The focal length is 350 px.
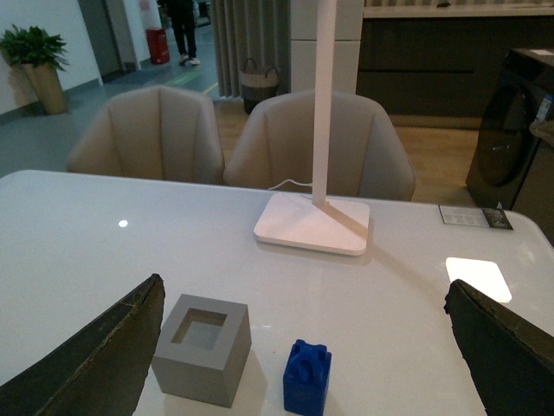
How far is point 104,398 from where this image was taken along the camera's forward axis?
0.234ft

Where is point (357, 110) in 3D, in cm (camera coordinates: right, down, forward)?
(21.4, -26.9, 91.2)

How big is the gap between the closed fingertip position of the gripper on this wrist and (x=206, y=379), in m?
0.323

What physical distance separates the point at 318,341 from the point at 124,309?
0.432 m

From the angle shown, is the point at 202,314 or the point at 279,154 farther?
the point at 279,154

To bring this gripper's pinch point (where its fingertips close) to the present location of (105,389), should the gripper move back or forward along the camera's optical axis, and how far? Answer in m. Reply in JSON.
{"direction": "back", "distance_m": 0.029}

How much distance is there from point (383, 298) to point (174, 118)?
0.748 metres

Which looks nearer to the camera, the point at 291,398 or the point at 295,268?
the point at 291,398

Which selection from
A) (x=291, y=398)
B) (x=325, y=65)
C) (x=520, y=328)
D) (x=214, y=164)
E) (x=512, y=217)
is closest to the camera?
(x=520, y=328)

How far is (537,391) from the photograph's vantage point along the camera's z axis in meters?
0.070

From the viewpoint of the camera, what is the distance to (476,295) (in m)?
0.089

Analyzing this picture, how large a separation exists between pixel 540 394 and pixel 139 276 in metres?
0.606

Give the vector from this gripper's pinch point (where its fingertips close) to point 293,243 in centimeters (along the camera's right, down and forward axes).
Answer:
(2.3, 3.7, 55.2)

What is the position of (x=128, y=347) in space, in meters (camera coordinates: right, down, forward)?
(-0.034, 0.031, 0.079)

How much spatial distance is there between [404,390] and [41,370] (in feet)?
1.460

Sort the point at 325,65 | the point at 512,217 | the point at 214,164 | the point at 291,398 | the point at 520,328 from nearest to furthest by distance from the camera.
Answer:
the point at 520,328 < the point at 291,398 < the point at 325,65 < the point at 512,217 < the point at 214,164

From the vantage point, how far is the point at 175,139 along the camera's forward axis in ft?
3.249

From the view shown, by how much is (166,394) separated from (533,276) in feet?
1.998

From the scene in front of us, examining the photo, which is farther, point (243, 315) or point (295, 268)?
point (295, 268)

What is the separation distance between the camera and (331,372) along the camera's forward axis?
1.429ft

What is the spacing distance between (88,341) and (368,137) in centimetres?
92.3

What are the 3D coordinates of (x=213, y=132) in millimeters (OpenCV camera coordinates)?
(-177, -221, 955)

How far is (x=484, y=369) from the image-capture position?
3.32 inches

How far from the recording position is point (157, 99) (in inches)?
38.61

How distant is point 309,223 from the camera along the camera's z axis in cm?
69.9

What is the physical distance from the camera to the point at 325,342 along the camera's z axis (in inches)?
18.56

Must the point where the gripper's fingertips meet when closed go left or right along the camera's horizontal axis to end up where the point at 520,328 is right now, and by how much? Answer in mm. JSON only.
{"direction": "right", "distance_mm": 47}
